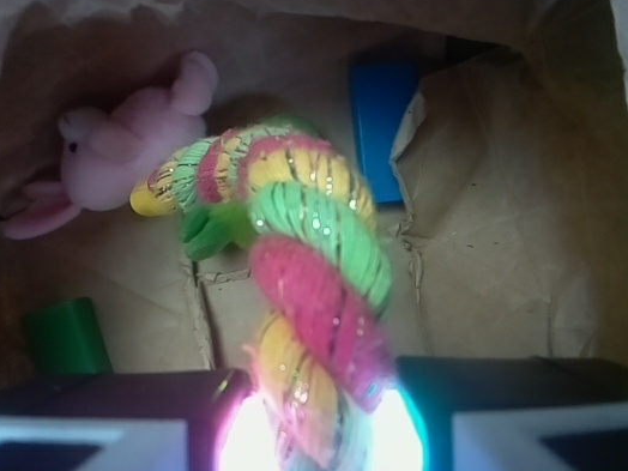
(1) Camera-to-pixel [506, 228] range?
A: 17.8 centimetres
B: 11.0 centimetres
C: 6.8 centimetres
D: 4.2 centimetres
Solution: A: 17.8 centimetres
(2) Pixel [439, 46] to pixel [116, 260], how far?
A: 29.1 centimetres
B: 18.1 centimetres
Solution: B: 18.1 centimetres
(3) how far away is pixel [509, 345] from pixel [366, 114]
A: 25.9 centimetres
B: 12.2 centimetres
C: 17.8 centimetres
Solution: B: 12.2 centimetres
